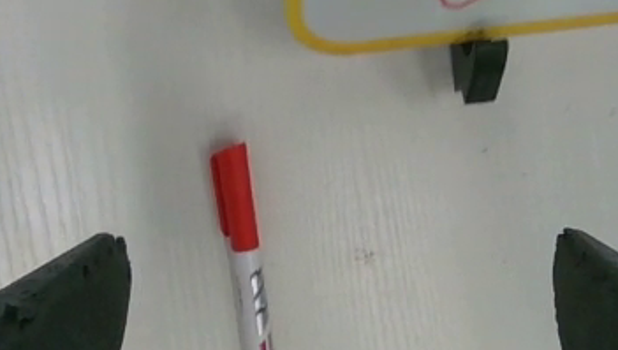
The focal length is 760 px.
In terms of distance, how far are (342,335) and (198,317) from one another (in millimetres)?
60

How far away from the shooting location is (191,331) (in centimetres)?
30.5

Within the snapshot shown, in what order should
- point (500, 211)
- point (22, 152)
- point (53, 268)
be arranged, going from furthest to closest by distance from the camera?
1. point (500, 211)
2. point (22, 152)
3. point (53, 268)

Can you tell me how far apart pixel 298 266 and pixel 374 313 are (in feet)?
0.126

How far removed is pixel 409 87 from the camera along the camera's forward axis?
1.026 ft

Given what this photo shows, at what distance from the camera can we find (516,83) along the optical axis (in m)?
0.322

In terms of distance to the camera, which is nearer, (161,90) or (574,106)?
(161,90)

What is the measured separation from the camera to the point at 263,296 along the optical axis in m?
0.304

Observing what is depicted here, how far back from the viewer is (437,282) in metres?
0.323

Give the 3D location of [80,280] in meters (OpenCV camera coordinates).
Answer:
(-0.036, 0.017, 0.122)

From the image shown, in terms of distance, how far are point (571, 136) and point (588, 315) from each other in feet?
0.725

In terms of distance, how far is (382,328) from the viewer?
12.58 inches

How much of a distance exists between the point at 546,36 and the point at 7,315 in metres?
0.273

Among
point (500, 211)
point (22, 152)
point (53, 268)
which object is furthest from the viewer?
point (500, 211)

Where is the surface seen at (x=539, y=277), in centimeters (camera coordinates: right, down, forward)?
(10.2, 4.5, 33.1)

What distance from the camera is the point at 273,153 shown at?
1.000ft

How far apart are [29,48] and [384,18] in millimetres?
131

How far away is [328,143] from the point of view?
308 millimetres

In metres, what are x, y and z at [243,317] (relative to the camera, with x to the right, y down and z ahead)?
(-0.025, 0.056, 0.305)

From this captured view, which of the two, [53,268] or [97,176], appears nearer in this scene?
[53,268]

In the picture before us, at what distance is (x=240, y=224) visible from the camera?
0.298 meters
